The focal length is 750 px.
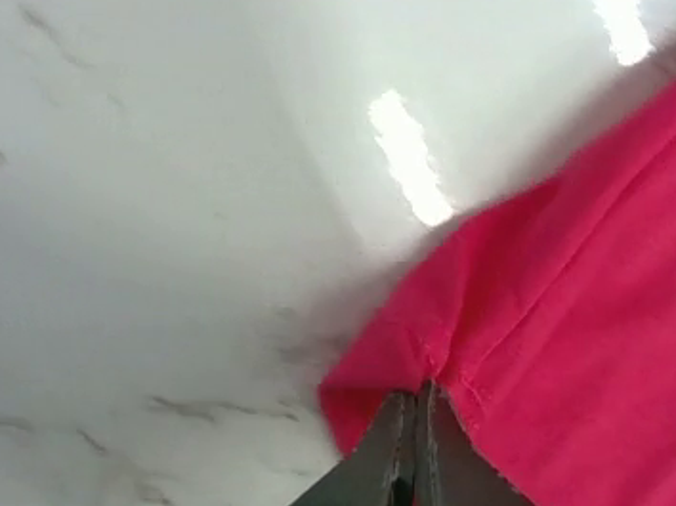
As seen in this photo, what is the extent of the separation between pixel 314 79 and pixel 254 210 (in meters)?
0.028

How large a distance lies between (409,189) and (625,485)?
100 mm

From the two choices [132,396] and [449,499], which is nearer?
[449,499]

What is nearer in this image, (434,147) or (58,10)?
(58,10)

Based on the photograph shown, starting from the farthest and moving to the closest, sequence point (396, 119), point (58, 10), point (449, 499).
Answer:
1. point (396, 119)
2. point (58, 10)
3. point (449, 499)

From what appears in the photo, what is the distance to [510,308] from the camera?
6.42 inches

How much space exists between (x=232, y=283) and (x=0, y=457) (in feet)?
0.178

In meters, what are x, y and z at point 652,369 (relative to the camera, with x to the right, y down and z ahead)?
(0.081, 0.030, 0.183)

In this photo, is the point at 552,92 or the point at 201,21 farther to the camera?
the point at 552,92

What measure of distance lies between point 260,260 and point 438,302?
39mm

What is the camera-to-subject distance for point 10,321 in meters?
0.142

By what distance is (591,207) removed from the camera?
0.164 meters

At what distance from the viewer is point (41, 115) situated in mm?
136

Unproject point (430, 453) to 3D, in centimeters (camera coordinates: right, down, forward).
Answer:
(1.3, 2.8, 10.4)

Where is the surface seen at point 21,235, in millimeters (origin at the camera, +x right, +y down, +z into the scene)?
(-55, -3, 139)

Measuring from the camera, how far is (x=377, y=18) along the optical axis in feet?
0.492

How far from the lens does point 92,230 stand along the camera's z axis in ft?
0.467

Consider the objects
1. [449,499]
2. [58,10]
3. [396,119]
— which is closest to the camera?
[449,499]

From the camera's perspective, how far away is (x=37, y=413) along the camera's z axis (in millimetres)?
147

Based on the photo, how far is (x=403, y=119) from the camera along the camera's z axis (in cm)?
15.6

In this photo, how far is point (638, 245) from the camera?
176mm

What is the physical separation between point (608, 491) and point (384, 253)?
90mm

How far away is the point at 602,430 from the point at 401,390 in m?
0.064
